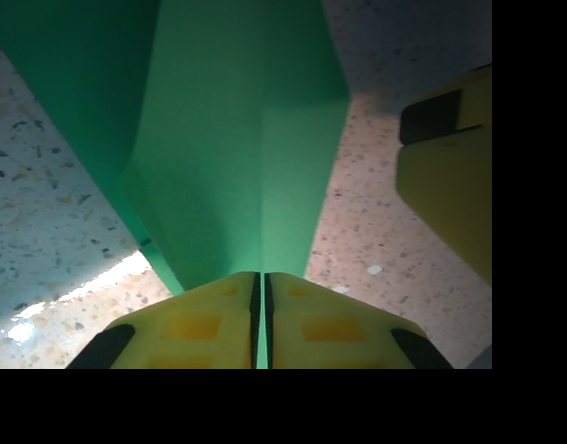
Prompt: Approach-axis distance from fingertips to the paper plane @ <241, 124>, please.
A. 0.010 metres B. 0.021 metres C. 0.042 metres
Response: C. 0.042 metres

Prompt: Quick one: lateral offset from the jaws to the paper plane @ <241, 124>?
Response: Left: 0.008 metres

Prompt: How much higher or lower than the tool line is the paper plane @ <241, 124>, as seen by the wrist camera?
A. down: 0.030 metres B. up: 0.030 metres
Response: B. up: 0.030 metres

